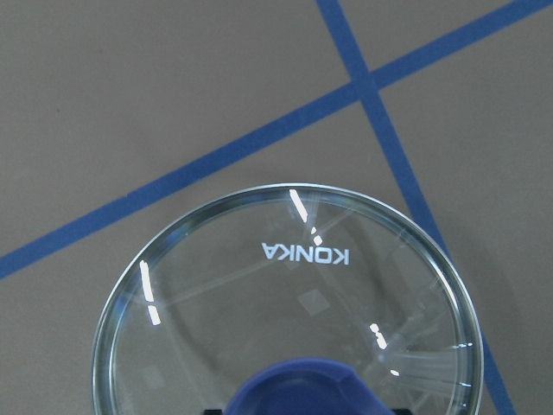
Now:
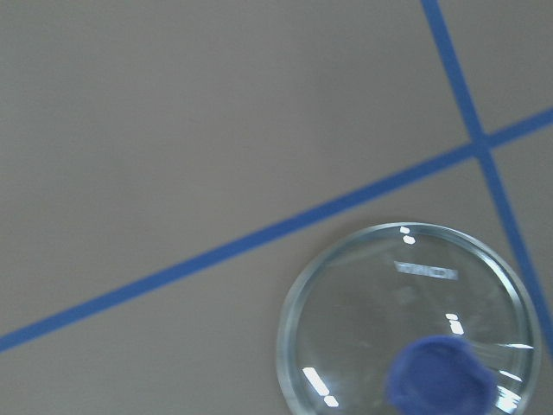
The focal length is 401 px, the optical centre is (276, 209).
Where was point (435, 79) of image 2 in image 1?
out of view
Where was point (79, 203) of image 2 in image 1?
out of view
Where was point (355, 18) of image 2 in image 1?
out of view
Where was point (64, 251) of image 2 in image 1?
out of view
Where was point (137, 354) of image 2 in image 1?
out of view
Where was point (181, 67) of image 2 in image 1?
out of view
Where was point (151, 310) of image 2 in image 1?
out of view
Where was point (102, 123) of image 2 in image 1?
out of view
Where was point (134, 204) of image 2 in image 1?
out of view
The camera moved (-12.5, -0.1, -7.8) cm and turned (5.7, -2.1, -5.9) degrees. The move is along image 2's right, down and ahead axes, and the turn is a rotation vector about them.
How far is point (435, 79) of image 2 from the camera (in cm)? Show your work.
In image 1: out of view, so can't triangulate
Depth ~ 27.8 cm
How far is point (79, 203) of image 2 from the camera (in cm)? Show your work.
In image 1: out of view, so can't triangulate
Depth ~ 28.8 cm
